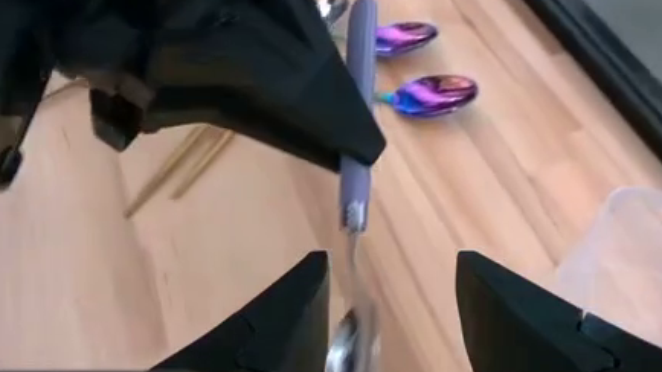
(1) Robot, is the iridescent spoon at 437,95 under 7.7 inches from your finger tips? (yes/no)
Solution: no
